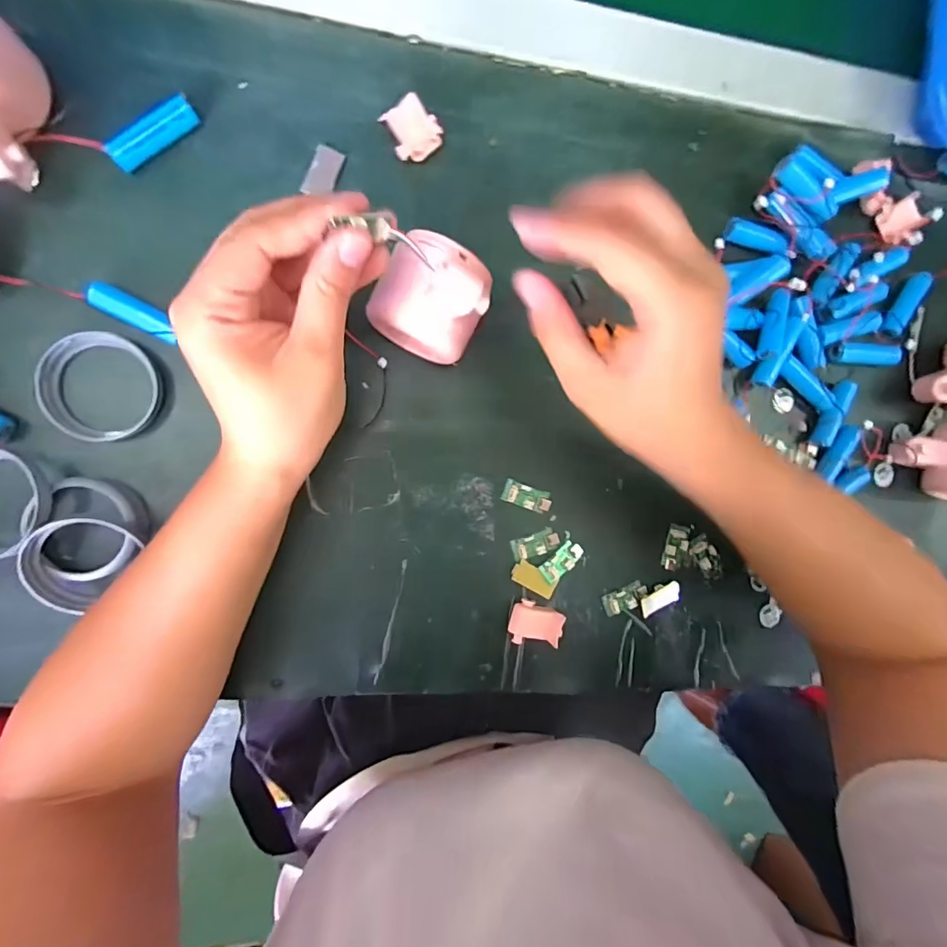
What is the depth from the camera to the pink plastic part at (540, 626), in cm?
30.9
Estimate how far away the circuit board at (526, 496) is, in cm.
30.9
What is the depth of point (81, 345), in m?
0.255
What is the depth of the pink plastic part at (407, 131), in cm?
27.9
